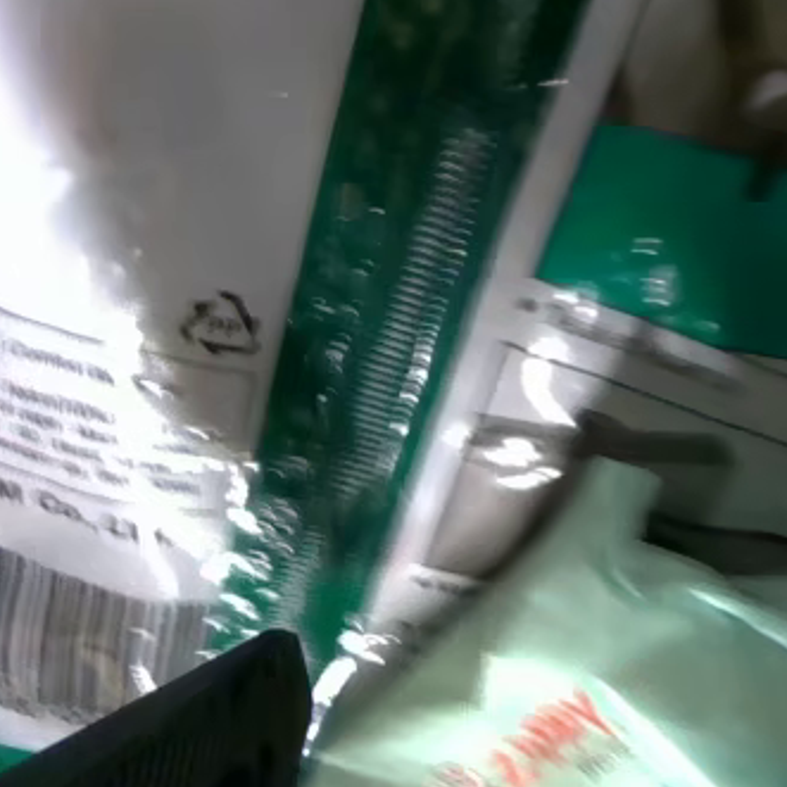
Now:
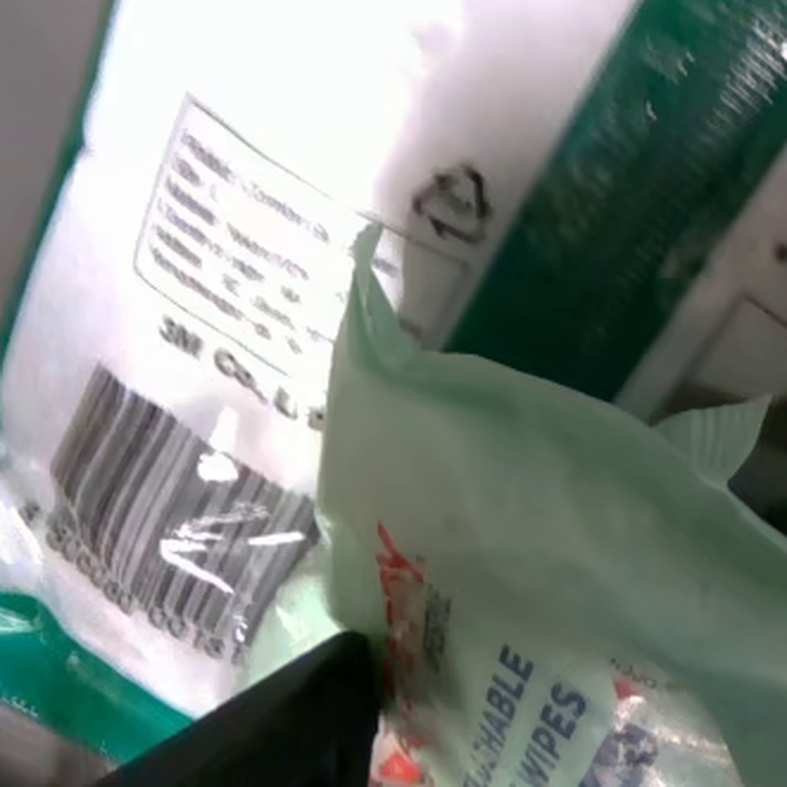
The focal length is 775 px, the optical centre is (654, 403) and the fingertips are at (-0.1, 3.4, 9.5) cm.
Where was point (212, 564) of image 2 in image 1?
[107, 666]
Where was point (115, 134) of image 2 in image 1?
out of view
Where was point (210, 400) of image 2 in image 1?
[46, 535]
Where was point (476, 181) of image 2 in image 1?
[233, 301]
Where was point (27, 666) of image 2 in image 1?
out of view
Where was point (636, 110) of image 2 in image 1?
[363, 210]
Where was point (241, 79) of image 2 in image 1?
out of view
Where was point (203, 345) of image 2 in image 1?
[22, 490]
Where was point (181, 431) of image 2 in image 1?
[32, 565]
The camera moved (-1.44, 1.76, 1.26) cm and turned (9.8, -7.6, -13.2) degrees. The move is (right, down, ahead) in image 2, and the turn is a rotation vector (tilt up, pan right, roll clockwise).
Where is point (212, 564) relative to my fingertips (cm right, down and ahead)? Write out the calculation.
Match in image 1: (107, 666)
Lens distortion: small
Corrected for the turn = (107, 666) rotated by (-9.8, 7.6, 13.2) degrees = (165, 671)
Parallax in y = 671 − 564 = 107 px
Pixels from centre = 671 − 403 = 268 px
Depth = (focal length × move down − pixels from centre × move ahead) ÷ parallax = (775 × 1.76 − 268 × 1.26) ÷ 107 = (1364 − 337.68) ÷ 107 = 1026.32 ÷ 107 = 9.6 cm
Right of the camera = (x − centre x) × depth ÷ focal length = (212 − 654) × 9.6 ÷ 775 = -5.5 cm
Down from the camera = (y − centre y) × depth ÷ focal length = (564 − 403) × 9.6 ÷ 775 = 2.0 cm
Offset = (right, down, depth) − fingertips = (-5.5, 2.0, 9.6) − (-0.1, 3.4, 9.5) = (-5.4, -1.4, 0.1) cm
Would closing now pinch that exact spot? no
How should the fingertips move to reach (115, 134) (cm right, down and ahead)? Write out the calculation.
Match in image 1: out of view, so can't triangulate
Depth by eye ≈ 8.4 cm
Right of the camera ≈ -6.0 cm
Down from the camera ≈ -3.0 cm
Offset = (right, down, depth) − fingertips = (-6.0, -3.0, 8.4) − (-0.1, 3.4, 9.5) = (-5.9, -6.4, -1.1) cm
Would closing now pinch that exact spot? no
